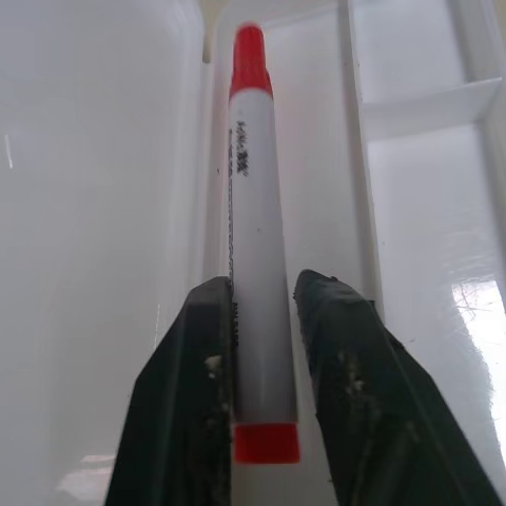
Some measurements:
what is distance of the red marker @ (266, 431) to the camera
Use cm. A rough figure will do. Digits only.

9

